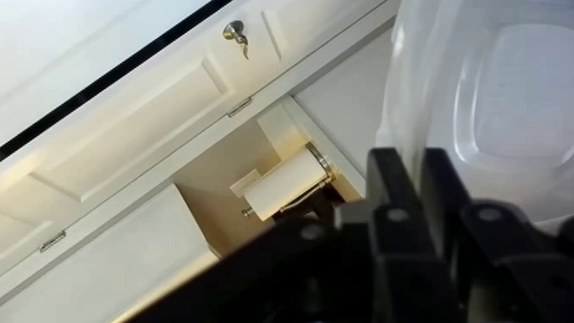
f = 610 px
Is point column 258, row 265 nearer to the camera than point column 203, row 201, or the other way round? Format: JSON
Answer: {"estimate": "point column 258, row 265"}
Camera distance of point column 152, row 283 in cm? Format: JSON
Answer: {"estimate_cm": 233.8}
how far away is the container near column 533, row 94 from the camera in this shot
Use cm. Format: JSON
Answer: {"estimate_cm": 22.6}
